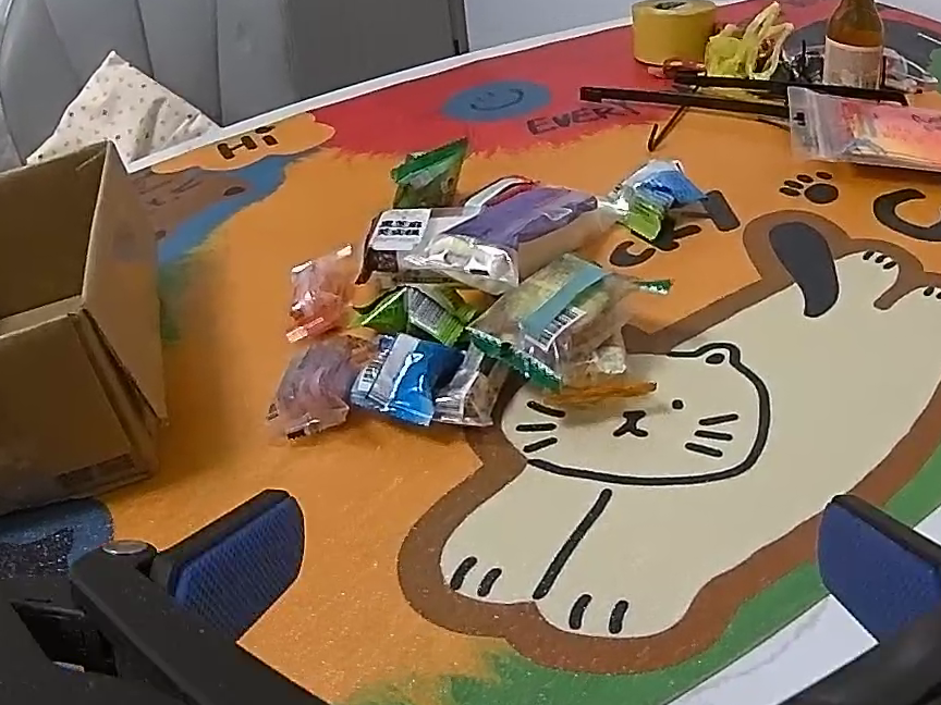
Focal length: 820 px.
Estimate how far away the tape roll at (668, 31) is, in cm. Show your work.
Physical size: about 7.6 cm
Edges: (631, 34), (713, 31)
Size in the image = sqrt((713 - 631)^2 + (34 - 31)^2) = 82 px
Distance from the camera = focal length * physical size / size in the image = 820 * 7.6 / 82 = 76.0 cm
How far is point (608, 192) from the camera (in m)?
0.540
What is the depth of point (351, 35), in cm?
210.9
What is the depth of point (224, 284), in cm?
48.3
